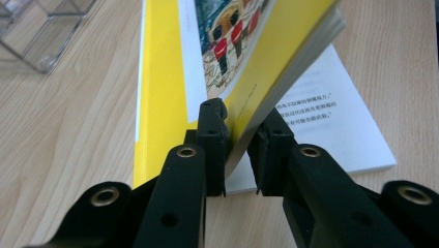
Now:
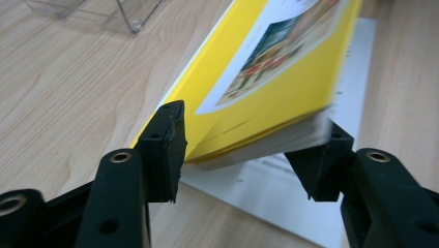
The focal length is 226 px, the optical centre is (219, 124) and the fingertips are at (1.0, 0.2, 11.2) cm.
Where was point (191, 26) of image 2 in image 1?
[109, 51]
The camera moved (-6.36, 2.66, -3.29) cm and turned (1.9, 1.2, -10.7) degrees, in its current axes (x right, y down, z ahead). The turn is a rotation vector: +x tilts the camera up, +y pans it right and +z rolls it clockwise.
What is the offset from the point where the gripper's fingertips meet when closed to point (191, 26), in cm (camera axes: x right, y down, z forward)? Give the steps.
In image 1: (109, 51)
Lens distortion: small
Corrected for the turn = (109, 51) rotated by (-1.9, -1.2, 10.7) degrees = (119, 39)
Disparity in x = 119 - 191 = -72 px
Pixels from centre = 119 - 219 = -100 px
Depth = (focal length × move right - pixels from centre × move ahead) / disparity = (226 × (-6.36) - (-100) × (-3.29)) / (-72) = (-1437.36 - 329) / (-72) = -1766.36 / (-72) = 24.5 cm
Right of the camera = (x - centre x) × depth / focal length = (191 - 219) × 24.5 / 226 = -3.0 cm
Down from the camera = (y - centre y) × depth / focal length = (26 - 124) × 24.5 / 226 = -10.6 cm
From the fingertips = (right, down, depth) - fingertips = (-3.0, -10.6, 24.5) - (1.0, 0.2, 11.2) = (-4.0, -10.8, 13.3) cm
If I closed now, would that point be between the fingertips? no
